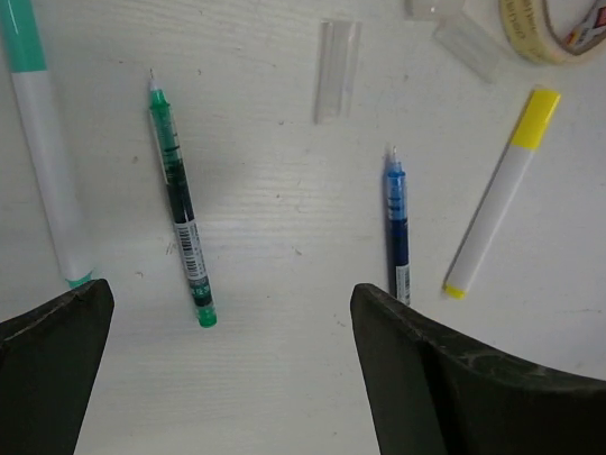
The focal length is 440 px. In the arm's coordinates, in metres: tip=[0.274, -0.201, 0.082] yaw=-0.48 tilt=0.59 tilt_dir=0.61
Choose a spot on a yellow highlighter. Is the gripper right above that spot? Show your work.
Yellow highlighter: pixel (543, 101)
Spot straight below the gripper: (196, 232)
Error right in the image ~ 0.183 m
Error up in the image ~ 0.055 m
Image right, in the arm's axes = (cos(yaw), sin(yaw)) = (cos(-0.48), sin(-0.48)) = (0.887, -0.462)
Image up, in the arm's axes = (-sin(yaw), cos(yaw)) = (0.462, 0.887)
Move = error right * image right + error up * image up = 0.183 * (0.887, -0.462) + 0.055 * (0.462, 0.887) = (0.188, -0.036) m
Target = tip + move = (0.274, -0.201) + (0.188, -0.036) = (0.462, -0.237) m
Distance to move = sqrt(0.188**2 + (-0.036)**2) = 0.191 m
Lined up (within 0.02 m)? 0.191 >= 0.02, so no
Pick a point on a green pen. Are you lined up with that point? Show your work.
Green pen: pixel (167, 138)
Spot straight below the gripper: (196, 232)
Error right in the image ~ -0.011 m
Error up in the image ~ 0.043 m
Image right, in the arm's axes = (cos(yaw), sin(yaw)) = (cos(-0.48), sin(-0.48)) = (0.887, -0.462)
Image up, in the arm's axes = (-sin(yaw), cos(yaw)) = (0.462, 0.887)
Move = error right * image right + error up * image up = -0.011 * (0.887, -0.462) + 0.043 * (0.462, 0.887) = (0.010, 0.043) m
Target = tip + move = (0.274, -0.201) + (0.010, 0.043) = (0.284, -0.158) m
Distance to move = sqrt(0.010**2 + 0.043**2) = 0.044 m
Lined up (within 0.02 m)? 0.044 >= 0.02, so no
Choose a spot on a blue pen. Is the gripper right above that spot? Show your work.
Blue pen: pixel (396, 192)
Spot straight below the gripper: (196, 232)
Error right in the image ~ 0.102 m
Error up in the image ~ 0.012 m
Image right, in the arm's axes = (cos(yaw), sin(yaw)) = (cos(-0.48), sin(-0.48)) = (0.887, -0.462)
Image up, in the arm's axes = (-sin(yaw), cos(yaw)) = (0.462, 0.887)
Move = error right * image right + error up * image up = 0.102 * (0.887, -0.462) + 0.012 * (0.462, 0.887) = (0.096, -0.036) m
Target = tip + move = (0.274, -0.201) + (0.096, -0.036) = (0.370, -0.237) m
Distance to move = sqrt(0.096**2 + (-0.036)**2) = 0.103 m
Lined up (within 0.02 m)? 0.103 >= 0.02, so no
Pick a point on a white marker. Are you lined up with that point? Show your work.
White marker: pixel (12, 1)
Spot straight below the gripper: (196, 232)
Error right in the image ~ -0.062 m
Error up in the image ~ 0.093 m
Image right, in the arm's axes = (cos(yaw), sin(yaw)) = (cos(-0.48), sin(-0.48)) = (0.887, -0.462)
Image up, in the arm's axes = (-sin(yaw), cos(yaw)) = (0.462, 0.887)
Move = error right * image right + error up * image up = -0.062 * (0.887, -0.462) + 0.093 * (0.462, 0.887) = (-0.012, 0.111) m
Target = tip + move = (0.274, -0.201) + (-0.012, 0.111) = (0.262, -0.090) m
Distance to move = sqrt((-0.012)**2 + 0.111**2) = 0.112 m
Lined up (within 0.02 m)? 0.112 >= 0.02, so no
